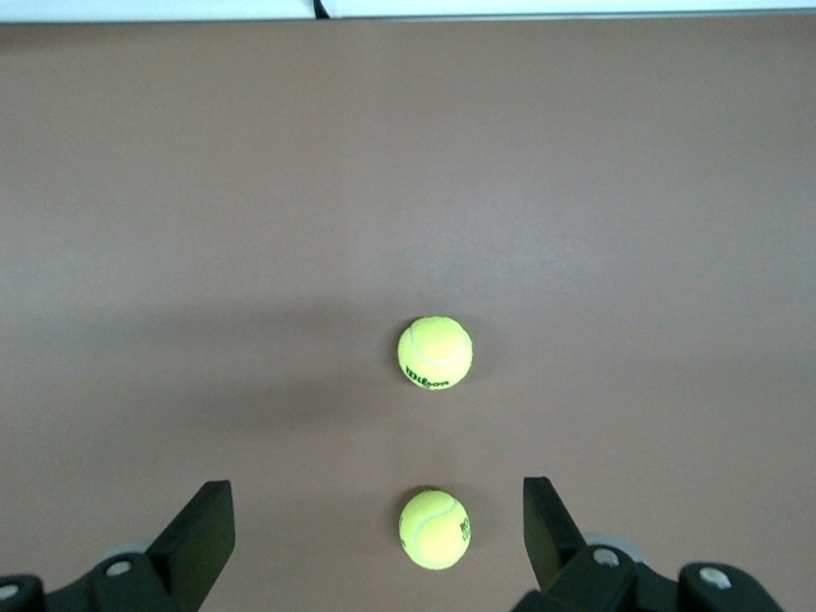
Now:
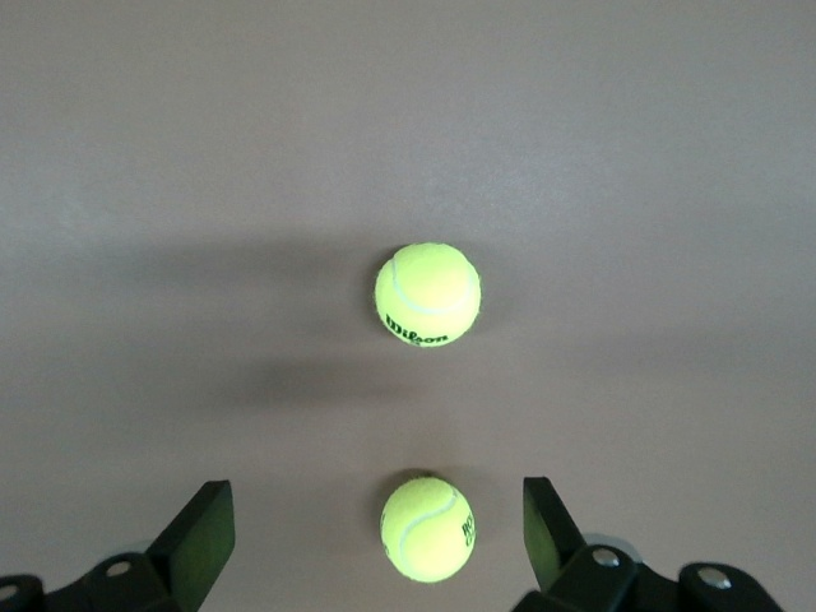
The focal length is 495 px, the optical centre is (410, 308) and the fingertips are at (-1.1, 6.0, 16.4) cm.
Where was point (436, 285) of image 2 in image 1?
[441, 345]
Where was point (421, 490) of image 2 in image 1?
[430, 497]
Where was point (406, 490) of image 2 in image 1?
[418, 498]
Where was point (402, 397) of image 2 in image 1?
[413, 429]
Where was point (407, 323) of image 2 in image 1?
[421, 371]
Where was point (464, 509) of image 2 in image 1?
[462, 512]
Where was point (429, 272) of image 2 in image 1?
[436, 336]
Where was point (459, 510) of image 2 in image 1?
[458, 513]
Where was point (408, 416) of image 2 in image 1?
[419, 443]
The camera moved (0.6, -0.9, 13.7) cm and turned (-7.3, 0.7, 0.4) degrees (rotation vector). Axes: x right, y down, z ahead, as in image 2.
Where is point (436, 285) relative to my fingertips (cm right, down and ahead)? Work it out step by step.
Same point in image 1: (441, 345)
Lens distortion: small
Without the rotation = (441, 345) rotated by (7.3, -0.7, -0.4) degrees = (435, 282)
Parallax in y = 282 - 285 = -3 px, too small to triangulate
Depth: about 29.8 cm
Right of the camera = (x - centre x) * depth / focal length = (436 - 410) * 29.8 / 495 = 1.6 cm
Down from the camera = (y - centre y) * depth / focal length = (285 - 308) * 29.8 / 495 = -1.4 cm
From the fingertips = (right, down, depth) - fingertips = (1.6, -1.4, 29.8) - (-1.1, 6.0, 16.4) = (2.7, -7.4, 13.4) cm
Between the fingers? no
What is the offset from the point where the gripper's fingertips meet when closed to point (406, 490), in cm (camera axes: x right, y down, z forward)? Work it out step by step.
Same point in image 1: (418, 498)
Lens distortion: small
Without the rotation = (418, 498) rotated by (7.3, -0.7, -0.4) degrees = (413, 429)
Parallax in y = 429 - 490 = -61 px
Pixels from centre = 429 - 308 = 121 px
Depth = (focal length * move down - pixels from centre * move ahead) / parallax = (495 * (-0.9) - 121 * 13.7) / (-61) = (-445.5 - 1657.7) / (-61) = -2103.2 / (-61) = 34.5 cm
Right of the camera = (x - centre x) * depth / focal length = (406 - 410) * 34.5 / 495 = -0.3 cm
Down from the camera = (y - centre y) * depth / focal length = (490 - 308) * 34.5 / 495 = 12.7 cm
From the fingertips = (right, down, depth) - fingertips = (-0.3, 12.7, 34.5) - (-1.1, 6.0, 16.4) = (0.8, 6.7, 18.1) cm
Between the fingers? no
